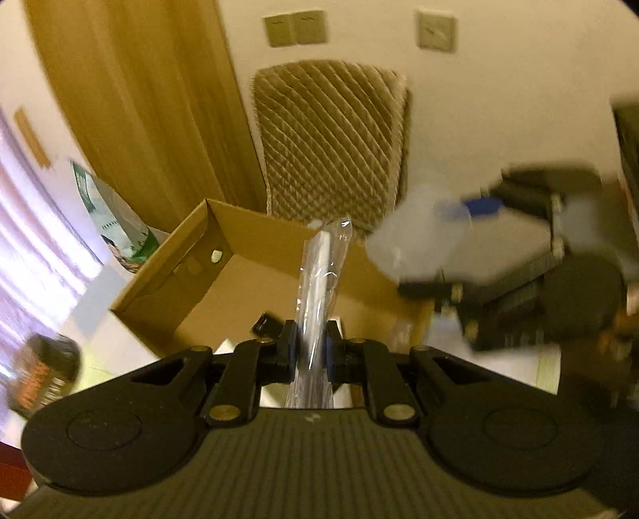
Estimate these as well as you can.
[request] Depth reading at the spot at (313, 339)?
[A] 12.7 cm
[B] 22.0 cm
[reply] A
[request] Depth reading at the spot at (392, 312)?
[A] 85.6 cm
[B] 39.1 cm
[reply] B
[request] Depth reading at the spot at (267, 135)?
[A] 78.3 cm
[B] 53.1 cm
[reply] A
